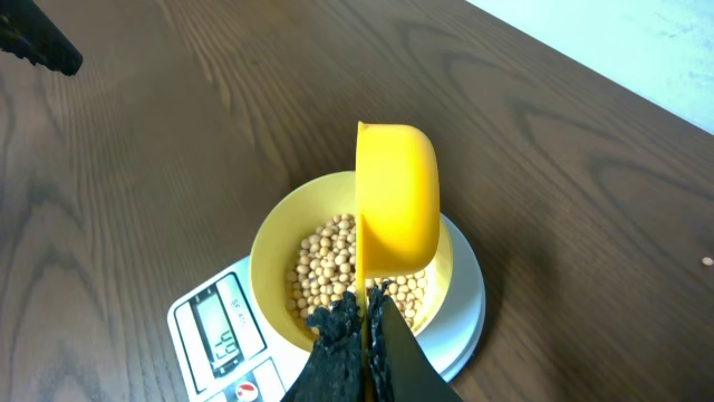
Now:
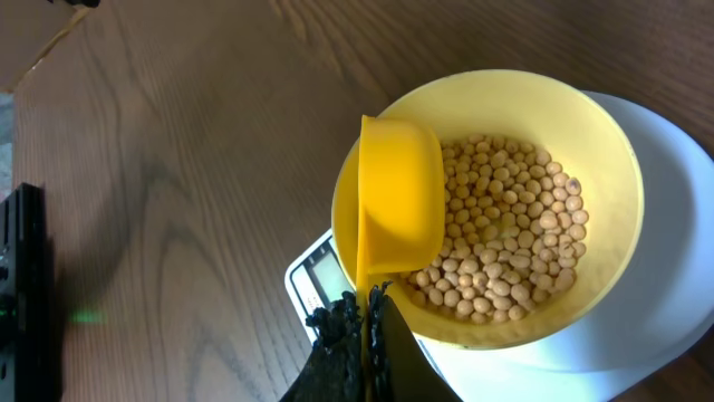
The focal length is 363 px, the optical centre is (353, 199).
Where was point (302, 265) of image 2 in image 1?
[188, 302]
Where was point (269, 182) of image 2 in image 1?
[169, 224]
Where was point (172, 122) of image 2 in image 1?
[77, 148]
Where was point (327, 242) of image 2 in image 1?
[215, 284]
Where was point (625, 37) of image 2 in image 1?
[453, 168]
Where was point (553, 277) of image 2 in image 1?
hidden
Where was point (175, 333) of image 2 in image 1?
[30, 362]
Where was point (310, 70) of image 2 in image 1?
[228, 135]
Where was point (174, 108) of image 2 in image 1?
[83, 136]
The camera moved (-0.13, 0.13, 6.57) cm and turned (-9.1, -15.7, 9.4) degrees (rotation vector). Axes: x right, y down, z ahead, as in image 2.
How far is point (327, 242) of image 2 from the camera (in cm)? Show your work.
In image 1: (215, 284)
Lens distortion: small
Without the rotation = (215, 284) rotated by (9.1, 15.7, -9.4) degrees = (332, 233)
Disparity in y = 233 - 242 = -9 px, too small to triangulate
Depth ≈ 23.8 cm
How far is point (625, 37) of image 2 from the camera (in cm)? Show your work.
In image 1: (453, 168)
Lens distortion: small
Without the rotation = (453, 168) rotated by (9.1, 15.7, -9.4) degrees = (564, 73)
Disparity in x = 564 - 625 = -61 px
Pixels from centre = 564 - 353 = 211 px
Depth = (focal length · move right - pixels from centre · move ahead) / disparity = (363 · (-0.13) - 211 · 6.57) / (-61) = (-47.19 - 1386.27) / (-61) = -1433.46 / (-61) = 23.5 cm
